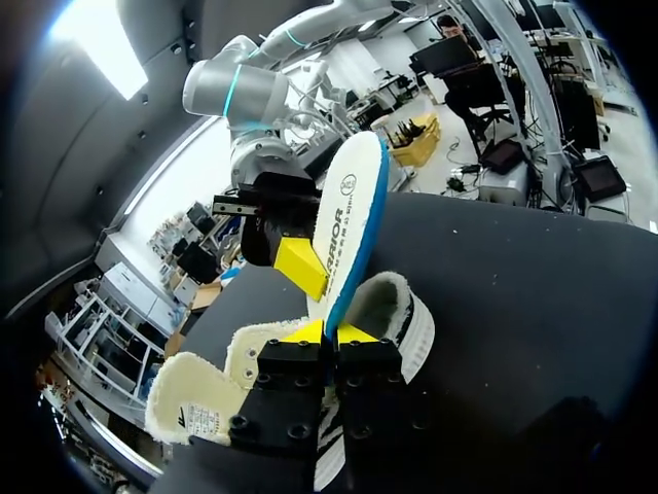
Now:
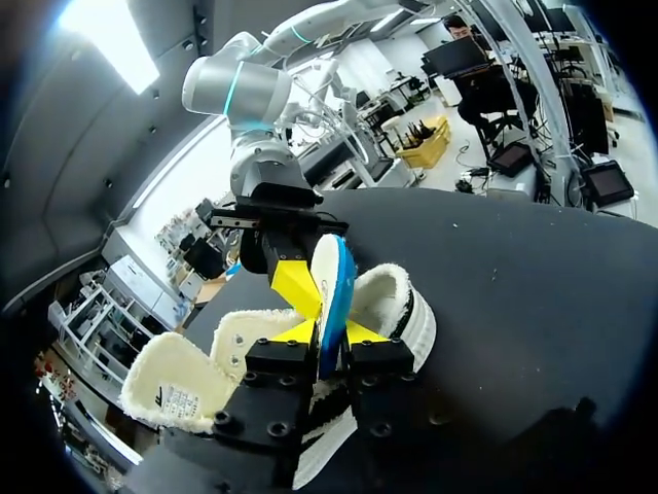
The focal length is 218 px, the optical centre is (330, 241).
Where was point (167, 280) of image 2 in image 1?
[161, 286]
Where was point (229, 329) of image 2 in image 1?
[242, 344]
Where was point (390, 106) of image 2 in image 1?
[379, 105]
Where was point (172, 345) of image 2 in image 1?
[188, 365]
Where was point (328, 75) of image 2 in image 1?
[318, 77]
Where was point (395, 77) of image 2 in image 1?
[383, 76]
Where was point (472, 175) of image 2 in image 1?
[463, 172]
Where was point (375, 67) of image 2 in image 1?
[363, 66]
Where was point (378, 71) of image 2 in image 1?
[366, 70]
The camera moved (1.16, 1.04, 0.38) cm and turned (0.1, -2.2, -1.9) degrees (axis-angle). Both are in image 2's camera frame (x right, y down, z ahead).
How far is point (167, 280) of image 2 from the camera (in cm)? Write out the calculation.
Same point in image 1: (161, 286)
Lens distortion: too large to triangulate
Estimated depth ≈ 353.5 cm
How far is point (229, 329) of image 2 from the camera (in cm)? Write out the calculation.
Same point in image 1: (242, 344)
Lens distortion: too large to triangulate
Estimated depth ≈ 13.2 cm
